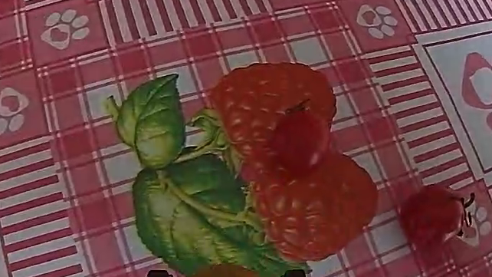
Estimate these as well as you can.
Input: Does the red tomato seen at x=300, y=135 surpass 9mm in width?
Output: Yes
Input: In this picture, how far from the camera is the red tomato seen at x=300, y=135? Give it in mm.
Output: Around 157mm
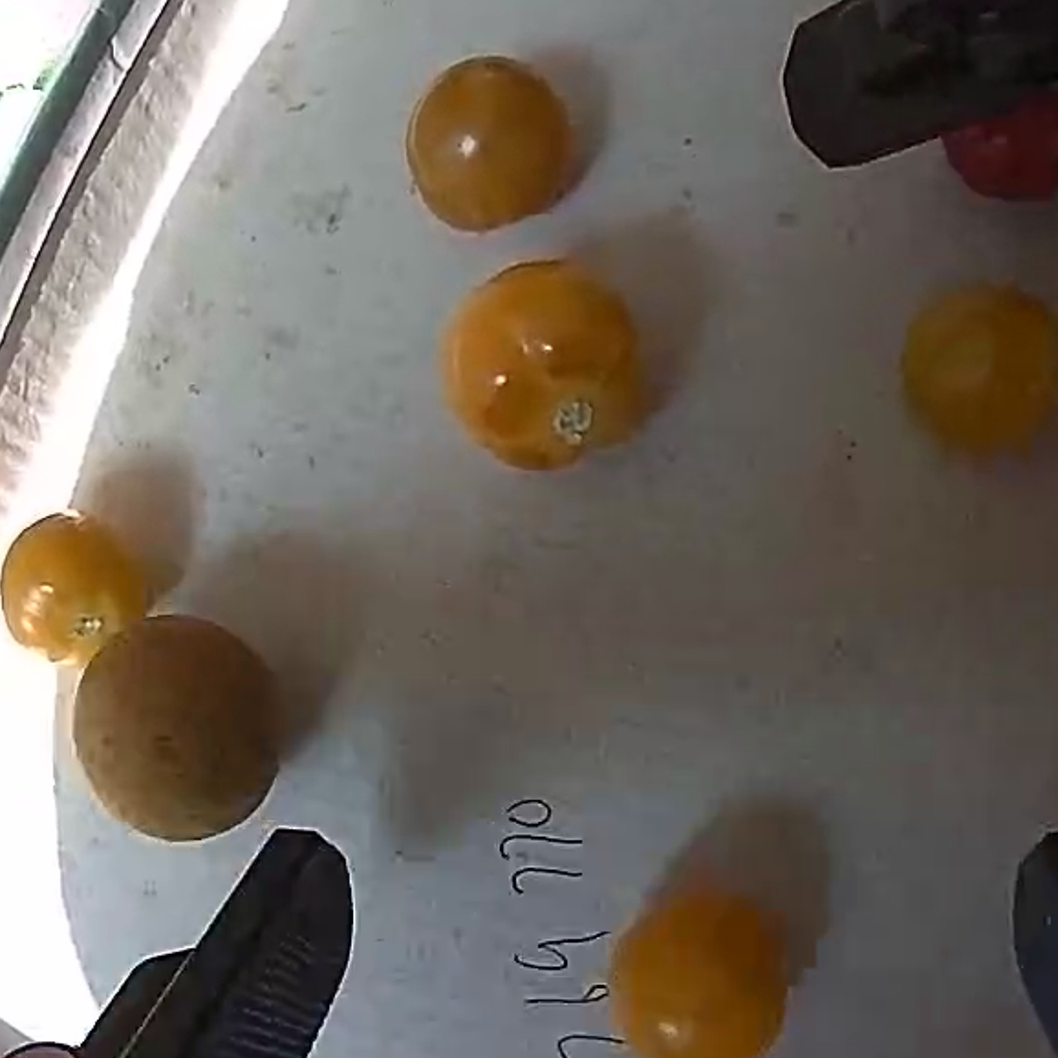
Input: Does the yellow cherry tomato seen at x=542, y=345 surpass 49mm in width?
Output: No
Input: In this picture, how far from the camera is the red cherry tomato seen at x=1020, y=154? Give it in mm.
Output: Around 145mm
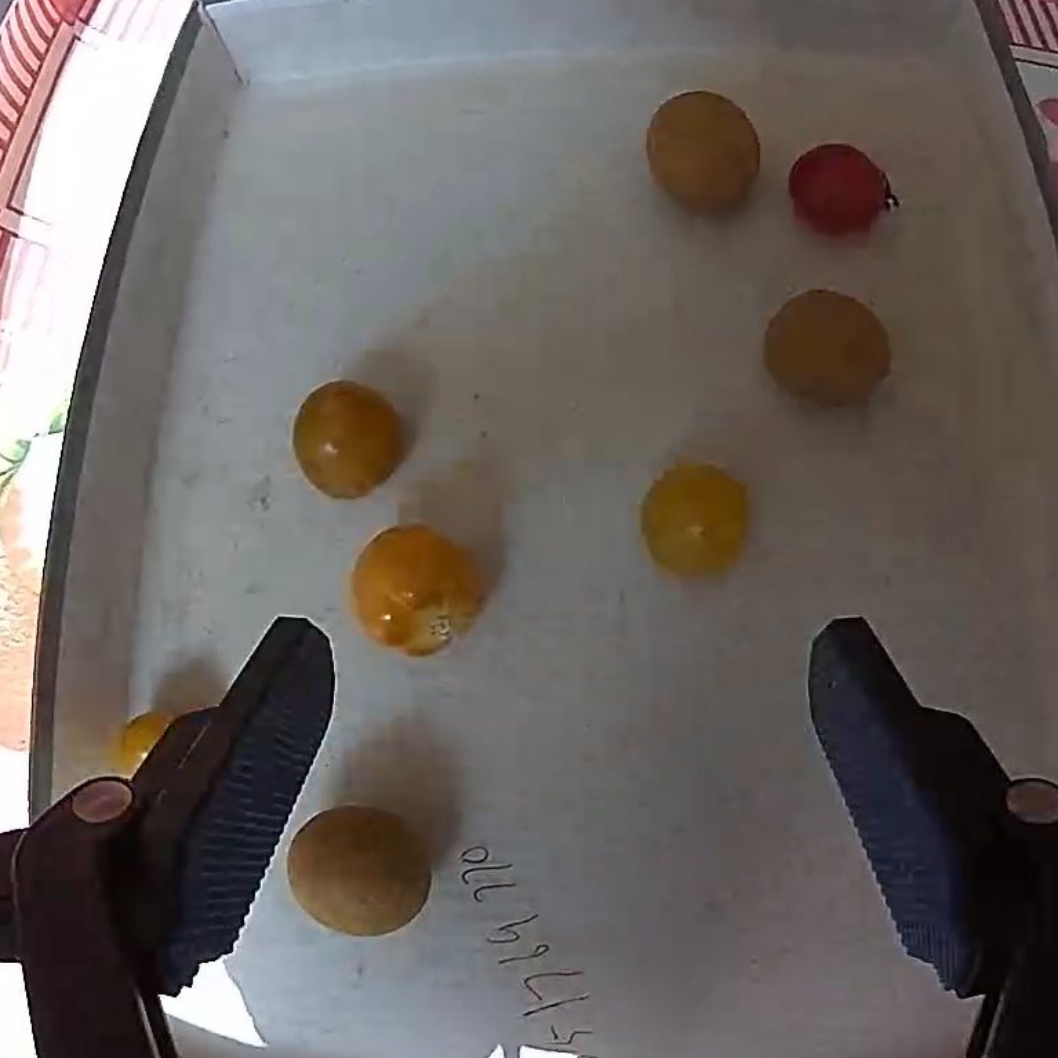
Input: In this picture, how far from the camera is the white tray? Give it in mm.
Output: Around 211mm
